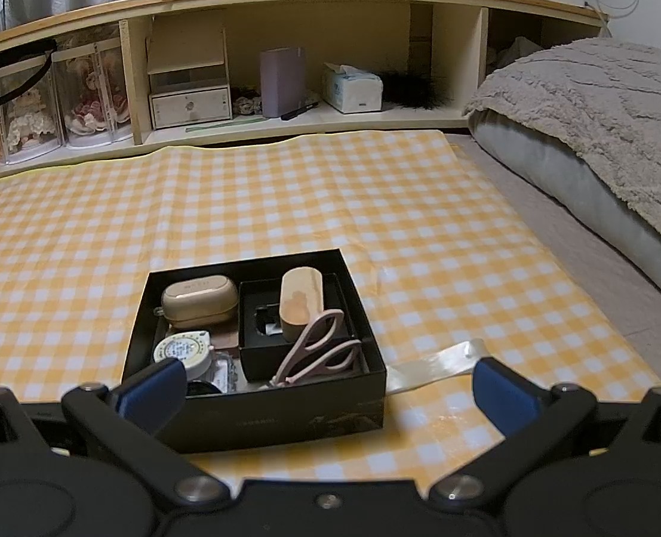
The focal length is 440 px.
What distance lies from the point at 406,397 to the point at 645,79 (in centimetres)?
58.8

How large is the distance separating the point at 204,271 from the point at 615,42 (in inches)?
31.79

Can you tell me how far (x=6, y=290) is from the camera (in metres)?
0.426

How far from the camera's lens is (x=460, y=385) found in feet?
1.181

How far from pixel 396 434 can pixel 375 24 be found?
0.937m

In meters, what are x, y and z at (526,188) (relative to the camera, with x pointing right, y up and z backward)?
(0.327, 0.132, -0.681)

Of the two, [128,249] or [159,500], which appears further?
[128,249]

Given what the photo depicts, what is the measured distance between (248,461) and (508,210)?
511mm

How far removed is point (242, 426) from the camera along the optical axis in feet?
0.978

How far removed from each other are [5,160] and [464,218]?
92.0 cm

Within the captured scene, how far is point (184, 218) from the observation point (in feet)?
1.941

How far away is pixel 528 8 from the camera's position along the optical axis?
0.728 meters

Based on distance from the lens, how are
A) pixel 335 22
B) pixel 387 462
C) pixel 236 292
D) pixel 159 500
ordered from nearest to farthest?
pixel 159 500, pixel 387 462, pixel 236 292, pixel 335 22

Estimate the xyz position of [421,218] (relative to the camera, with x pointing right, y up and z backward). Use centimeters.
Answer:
(13.0, 7.1, -61.7)

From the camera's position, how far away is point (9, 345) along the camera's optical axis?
1.198 feet

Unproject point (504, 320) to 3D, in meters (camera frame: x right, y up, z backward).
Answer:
(0.183, -0.055, -0.440)

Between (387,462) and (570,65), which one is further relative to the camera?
(570,65)

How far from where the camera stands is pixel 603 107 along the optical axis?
0.508 metres

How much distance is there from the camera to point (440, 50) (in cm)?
92.1

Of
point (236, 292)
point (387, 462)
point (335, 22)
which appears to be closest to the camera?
point (387, 462)

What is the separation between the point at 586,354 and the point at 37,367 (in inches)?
21.03

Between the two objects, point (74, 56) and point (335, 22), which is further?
point (335, 22)

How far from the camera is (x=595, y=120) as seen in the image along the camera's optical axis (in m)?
0.515
